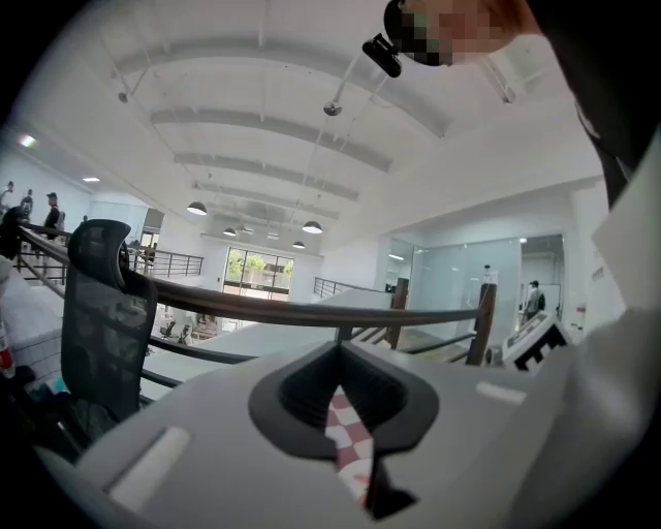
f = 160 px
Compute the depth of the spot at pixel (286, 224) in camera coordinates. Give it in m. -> about 5.874 meters
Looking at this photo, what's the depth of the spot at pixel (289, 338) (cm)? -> about 188.2 centimeters
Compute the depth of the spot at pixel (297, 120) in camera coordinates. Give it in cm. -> about 224.5 centimeters
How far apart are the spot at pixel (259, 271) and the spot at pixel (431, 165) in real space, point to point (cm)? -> about 602.9 centimeters
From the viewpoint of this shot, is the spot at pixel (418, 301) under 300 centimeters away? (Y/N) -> N
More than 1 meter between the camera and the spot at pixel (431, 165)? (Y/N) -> Y
